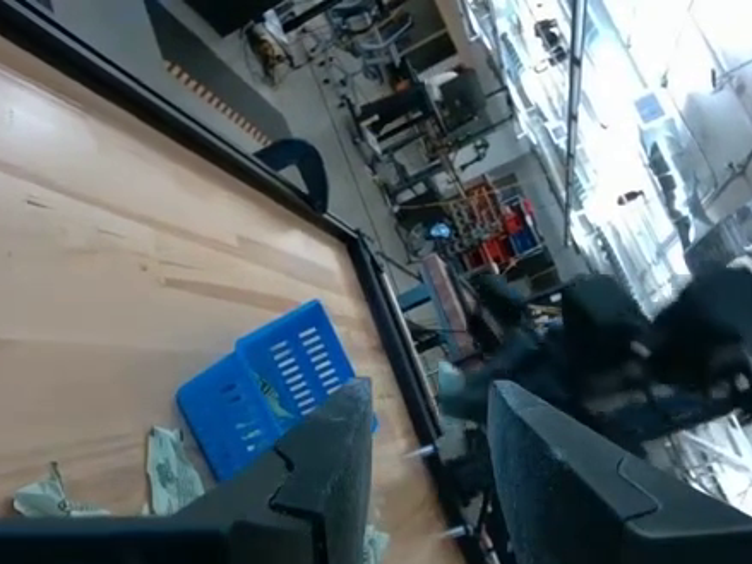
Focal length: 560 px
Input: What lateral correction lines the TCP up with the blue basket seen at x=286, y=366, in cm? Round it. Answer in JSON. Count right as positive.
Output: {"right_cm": -9}
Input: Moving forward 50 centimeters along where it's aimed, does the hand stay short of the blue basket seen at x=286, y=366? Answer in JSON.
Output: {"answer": false}
